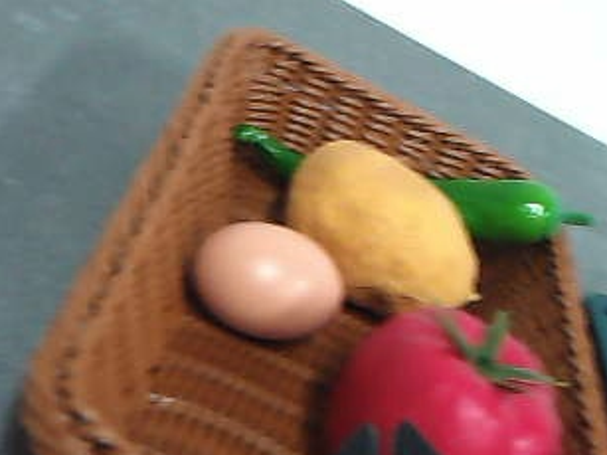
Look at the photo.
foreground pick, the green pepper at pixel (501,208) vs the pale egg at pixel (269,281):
The pale egg
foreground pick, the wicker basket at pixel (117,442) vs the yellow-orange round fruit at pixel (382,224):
The wicker basket
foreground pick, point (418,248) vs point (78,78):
Point (418,248)
